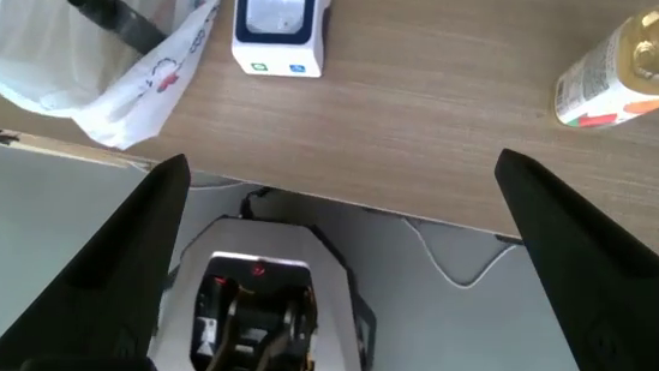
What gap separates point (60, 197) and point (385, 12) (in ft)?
4.353

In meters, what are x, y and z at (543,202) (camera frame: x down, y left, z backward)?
(0.004, -0.054, -0.102)

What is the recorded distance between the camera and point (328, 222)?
117.6 cm

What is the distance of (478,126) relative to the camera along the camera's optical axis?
0.436 metres

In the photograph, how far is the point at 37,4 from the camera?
0.442 meters

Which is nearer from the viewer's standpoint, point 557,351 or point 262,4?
point 262,4

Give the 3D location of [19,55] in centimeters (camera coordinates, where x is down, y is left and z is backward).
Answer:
(-15.0, 35.9, -43.2)

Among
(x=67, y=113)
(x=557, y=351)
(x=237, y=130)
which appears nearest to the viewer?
(x=67, y=113)

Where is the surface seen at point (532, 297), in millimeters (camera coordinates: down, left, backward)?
(305, -551, -1092)

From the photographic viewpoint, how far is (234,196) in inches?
47.96

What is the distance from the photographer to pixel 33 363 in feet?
0.193

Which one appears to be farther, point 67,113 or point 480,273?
point 480,273

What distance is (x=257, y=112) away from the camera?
0.468 metres

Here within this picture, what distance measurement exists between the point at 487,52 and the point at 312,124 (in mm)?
209

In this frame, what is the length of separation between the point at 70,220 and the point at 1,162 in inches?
14.68

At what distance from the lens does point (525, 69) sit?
43.5cm

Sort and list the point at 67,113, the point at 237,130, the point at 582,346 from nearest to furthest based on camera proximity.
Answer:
the point at 582,346, the point at 67,113, the point at 237,130

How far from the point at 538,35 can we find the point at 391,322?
0.884 metres

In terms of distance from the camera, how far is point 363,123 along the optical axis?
452 millimetres

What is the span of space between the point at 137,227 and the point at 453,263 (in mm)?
1120

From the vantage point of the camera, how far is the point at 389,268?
114.1 cm

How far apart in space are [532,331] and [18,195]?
170.6 centimetres

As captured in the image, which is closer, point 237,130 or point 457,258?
point 237,130
